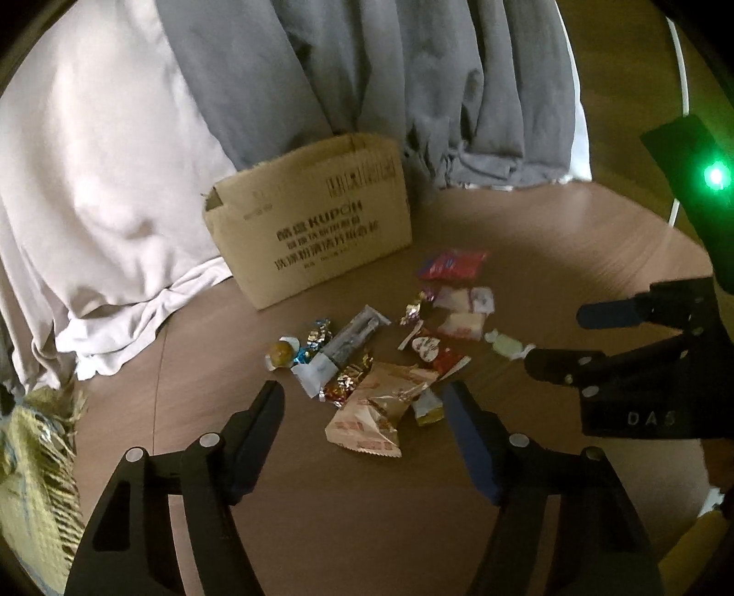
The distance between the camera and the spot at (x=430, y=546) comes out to 13.5 centimetres.
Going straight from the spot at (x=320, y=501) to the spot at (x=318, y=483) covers 1.5 centimetres.
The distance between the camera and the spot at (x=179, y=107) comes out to 23.9 centimetres.
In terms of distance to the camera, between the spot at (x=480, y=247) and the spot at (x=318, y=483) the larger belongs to the spot at (x=480, y=247).
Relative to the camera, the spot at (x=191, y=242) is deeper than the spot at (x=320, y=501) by 20.3 centimetres.
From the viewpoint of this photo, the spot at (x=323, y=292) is 34.9 centimetres away.
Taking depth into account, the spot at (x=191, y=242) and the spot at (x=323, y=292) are 23.9 centimetres apart.
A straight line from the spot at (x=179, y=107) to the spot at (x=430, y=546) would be 52.6 centimetres long.
